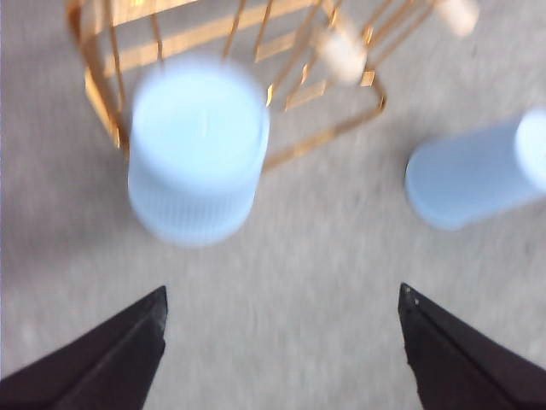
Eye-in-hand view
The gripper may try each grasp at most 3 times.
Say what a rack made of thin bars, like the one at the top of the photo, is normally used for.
holding or drying items
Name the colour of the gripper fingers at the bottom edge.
black
Who's farther from the camera here, pixel <29, 106> or pixel <423, 248>? Answer in a sentence.
Of pixel <29, 106> and pixel <423, 248>, the more remote from the camera is pixel <423, 248>.
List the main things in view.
wire rack, two cup-like objects, gripper fingers
Is pixel <142, 40> nearer to the point the photo was taken from than pixel <461, 326>? True or false?
false
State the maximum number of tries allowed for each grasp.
3 times
Work out how far the rack at <333, 131> is from the camera's viewpoint. Answer in a sentence.
The rack at <333, 131> lies at roughly 35 centimetres from the camera.
What's farther from the viewpoint: pixel <503, 19> or pixel <291, 315>? Answer in a sentence.
Of pixel <503, 19> and pixel <291, 315>, the one farther from the camera is pixel <503, 19>.
